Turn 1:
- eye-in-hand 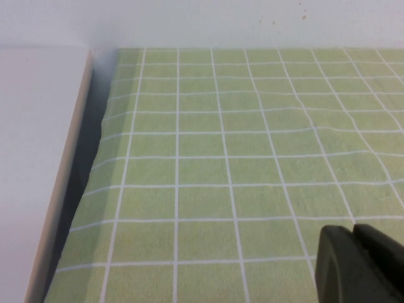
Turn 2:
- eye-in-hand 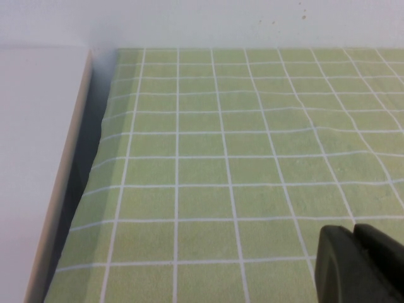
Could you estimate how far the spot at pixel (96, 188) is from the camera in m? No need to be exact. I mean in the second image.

0.35 m

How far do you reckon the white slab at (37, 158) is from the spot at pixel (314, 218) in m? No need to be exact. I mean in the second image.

0.27 m

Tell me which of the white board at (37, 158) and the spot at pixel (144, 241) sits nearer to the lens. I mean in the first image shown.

the spot at pixel (144, 241)

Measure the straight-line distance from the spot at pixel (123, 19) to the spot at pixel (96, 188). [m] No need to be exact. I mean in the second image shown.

0.31 m

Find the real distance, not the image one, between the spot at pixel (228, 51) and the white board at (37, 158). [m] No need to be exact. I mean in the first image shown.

0.34 m

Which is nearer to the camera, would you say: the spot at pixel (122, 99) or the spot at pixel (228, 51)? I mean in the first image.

the spot at pixel (122, 99)

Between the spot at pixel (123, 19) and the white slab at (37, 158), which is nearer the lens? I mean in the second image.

the white slab at (37, 158)

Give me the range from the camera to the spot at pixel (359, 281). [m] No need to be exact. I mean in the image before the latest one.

0.08 m

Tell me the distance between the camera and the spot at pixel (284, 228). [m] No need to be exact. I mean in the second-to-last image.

0.32 m

